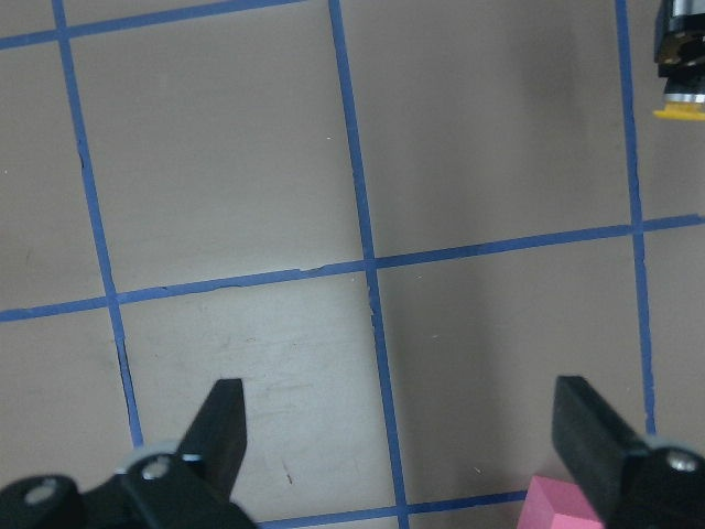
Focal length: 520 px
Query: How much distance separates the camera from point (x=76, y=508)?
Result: Approx. 9.4 centimeters.
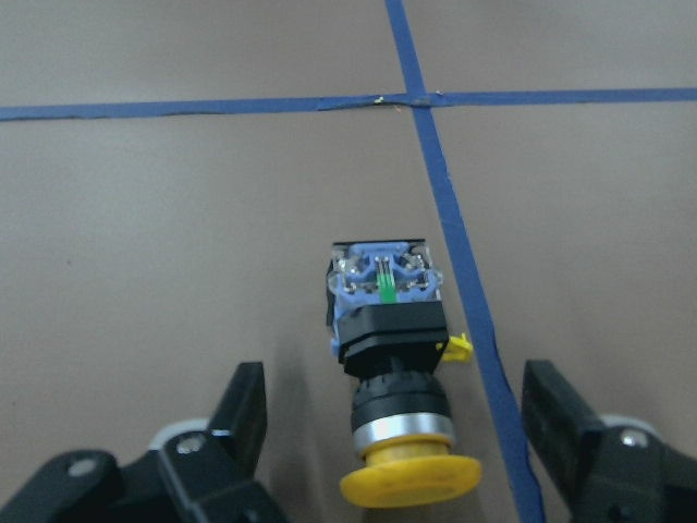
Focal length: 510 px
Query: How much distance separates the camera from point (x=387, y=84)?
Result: Approx. 25.8 centimeters.
